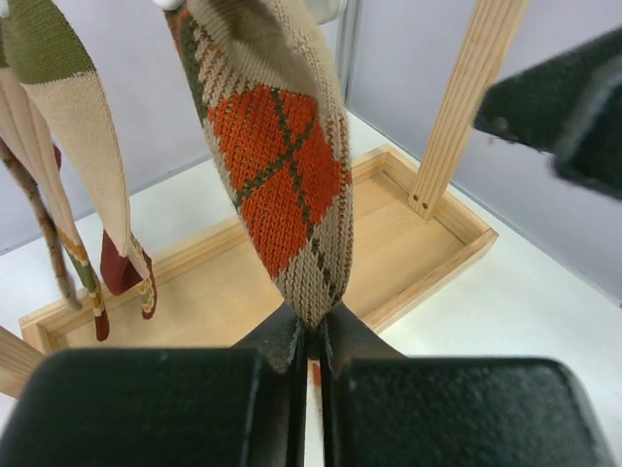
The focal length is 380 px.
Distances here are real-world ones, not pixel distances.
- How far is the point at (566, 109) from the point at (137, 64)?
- 22.1 in
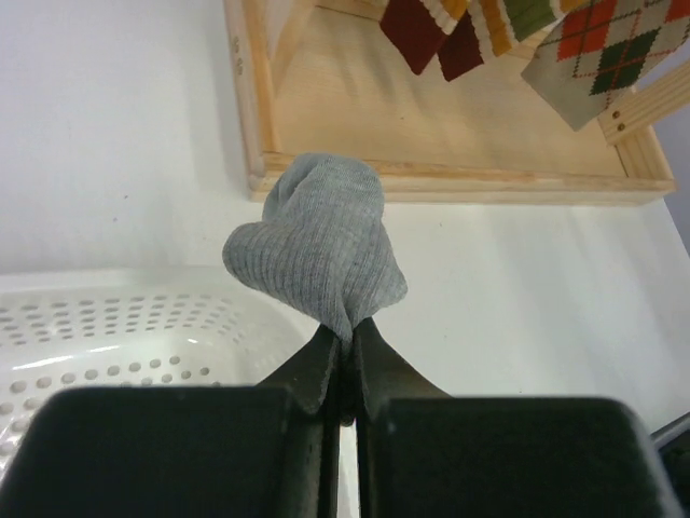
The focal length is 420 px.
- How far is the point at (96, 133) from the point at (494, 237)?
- 14.9 in
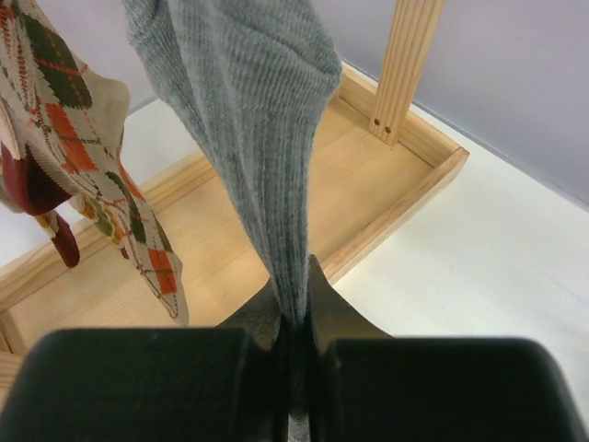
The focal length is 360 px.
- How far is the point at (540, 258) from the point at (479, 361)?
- 19.6 in
